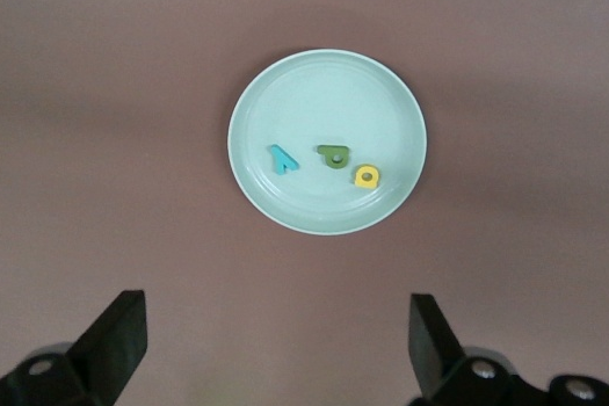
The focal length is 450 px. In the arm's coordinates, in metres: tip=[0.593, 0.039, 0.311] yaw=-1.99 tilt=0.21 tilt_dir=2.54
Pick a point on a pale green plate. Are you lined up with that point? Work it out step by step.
Pale green plate: at (320, 96)
Where the gripper would land: (308, 102)
Gap right in the picture ≈ 0.012 m
Gap up in the picture ≈ 0.007 m
Picture right, in the arm's axes = (cos(yaw), sin(yaw)) = (cos(-1.99), sin(-1.99)) = (-0.407, -0.913)
Picture up, in the arm's axes = (-sin(yaw), cos(yaw)) = (0.913, -0.407)
Move = gap right × picture right + gap up × picture up = 0.012 × (-0.407, -0.913) + 0.007 × (0.913, -0.407) = (0.002, -0.014) m
New position = tip + move = (0.593, 0.039) + (0.002, -0.014) = (0.595, 0.025) m
Distance to move = √(0.002² + (-0.014)²) = 0.014 m
Lined up (within 0.02 m)? 0.014 < 0.02, so yes
